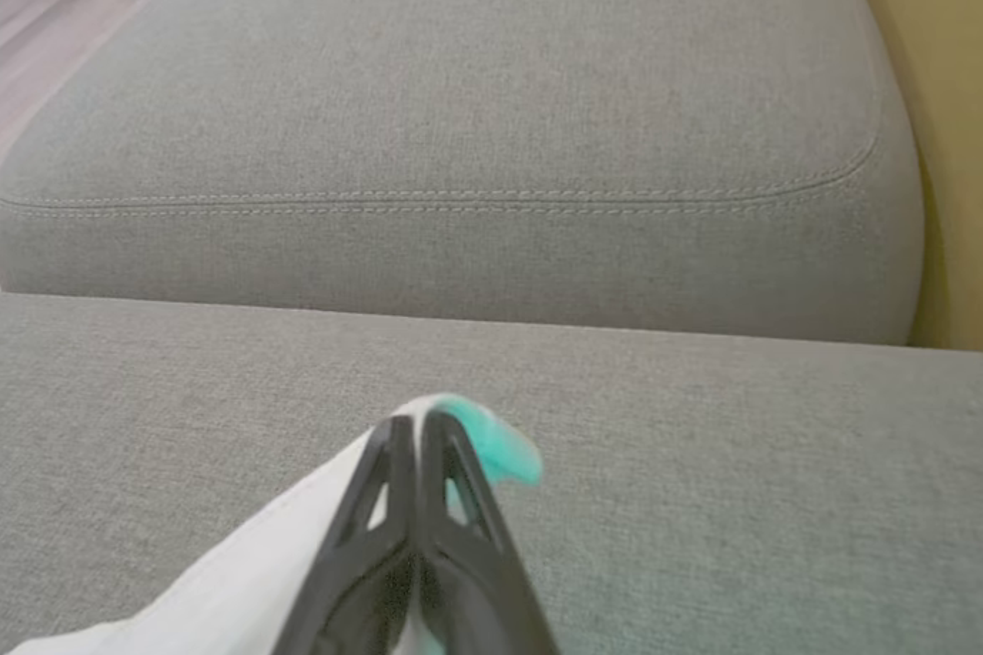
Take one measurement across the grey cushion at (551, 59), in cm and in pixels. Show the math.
Physical size ≈ 49.4 cm
Endpoints: (116, 35), (892, 79)
Size in the image = √((892 - 116)² + (79 - 35)²) = 777 px
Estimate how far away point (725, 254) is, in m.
0.323
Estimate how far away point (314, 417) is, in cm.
21.6
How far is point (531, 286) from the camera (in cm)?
34.8
